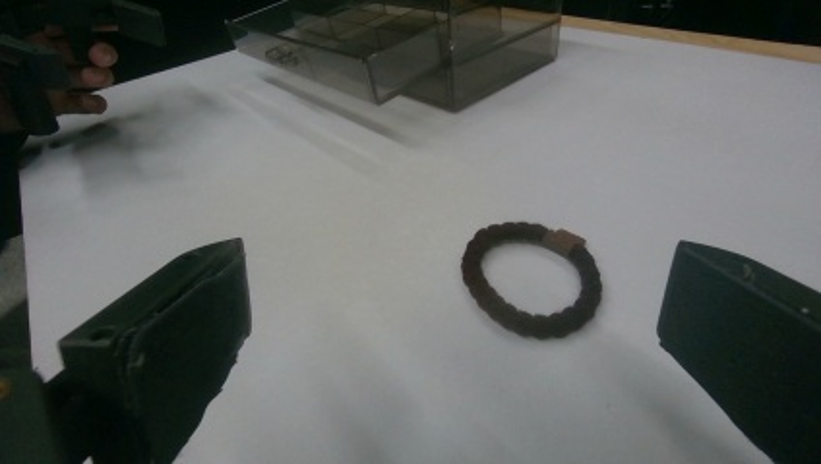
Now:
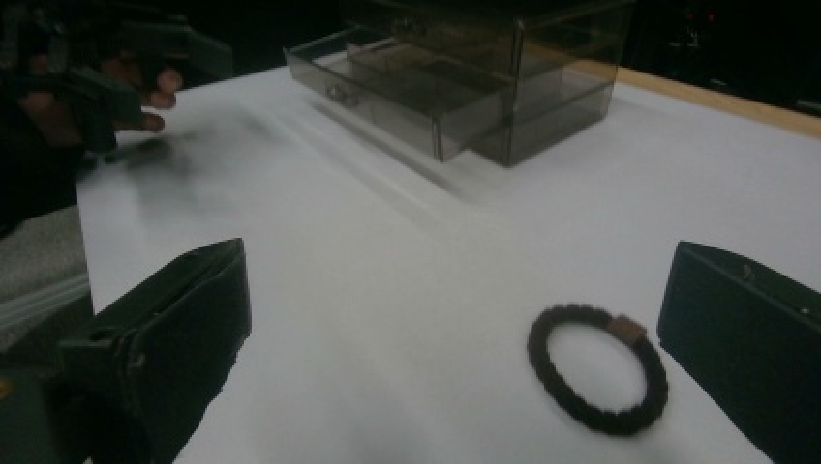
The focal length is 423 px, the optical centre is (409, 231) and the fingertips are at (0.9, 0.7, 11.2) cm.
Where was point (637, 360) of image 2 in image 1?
[572, 267]
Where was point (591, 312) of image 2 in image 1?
[527, 229]
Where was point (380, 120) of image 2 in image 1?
[319, 75]
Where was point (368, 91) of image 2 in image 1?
[304, 46]
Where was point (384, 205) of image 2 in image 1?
[328, 158]
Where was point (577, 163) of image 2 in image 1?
[526, 102]
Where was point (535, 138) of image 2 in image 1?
[481, 81]
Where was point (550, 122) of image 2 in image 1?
[497, 65]
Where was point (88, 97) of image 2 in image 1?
[9, 65]
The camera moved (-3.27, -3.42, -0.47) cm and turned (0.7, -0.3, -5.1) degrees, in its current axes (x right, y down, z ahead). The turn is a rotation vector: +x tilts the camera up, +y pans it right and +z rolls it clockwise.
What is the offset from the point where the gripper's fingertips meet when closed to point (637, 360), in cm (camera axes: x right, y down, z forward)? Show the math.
Same point in image 1: (572, 267)
Lens distortion: small
Corrected for the turn = (572, 267) rotated by (-0.7, 0.3, 5.1) degrees = (571, 287)
Disparity in y = 287 - 360 = -73 px
Pixels from centre = 287 - 231 = 56 px
Depth = (focal length * move down - pixels from centre * move ahead) / disparity = (423 * (-3.42) - 56 * (-0.47)) / (-73) = (-1446.66 - (-26.32)) / (-73) = -1420.34 / (-73) = 19.5 cm
Right of the camera = (x - centre x) * depth / focal length = (637 - 409) * 19.5 / 423 = 10.5 cm
Down from the camera = (y - centre y) * depth / focal length = (360 - 231) * 19.5 / 423 = 5.9 cm
Offset = (right, down, depth) - fingertips = (10.5, 5.9, 19.5) - (0.9, 0.7, 11.2) = (9.6, 5.2, 8.3) cm
Between the fingers? no
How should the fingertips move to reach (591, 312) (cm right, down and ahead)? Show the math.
Same point in image 1: (527, 229)
Lens distortion: small
Corrected for the turn = (527, 229) rotated by (-0.7, 0.3, 5.1) degrees = (529, 245)
Disparity in y = 245 - 312 = -67 px
Pixels from centre = 245 - 231 = 14 px
Depth = (focal length * move down - pixels from centre * move ahead) / disparity = (423 * (-3.42) - 14 * (-0.47)) / (-67) = (-1446.66 - (-6.58)) / (-67) = -1440.08 / (-67) = 21.5 cm
Right of the camera = (x - centre x) * depth / focal length = (591 - 409) * 21.5 / 423 = 9.3 cm
Down from the camera = (y - centre y) * depth / focal length = (312 - 231) * 21.5 / 423 = 4.1 cm
Offset = (right, down, depth) - fingertips = (9.3, 4.1, 21.5) - (0.9, 0.7, 11.2) = (8.4, 3.4, 10.3) cm
Between the fingers? no
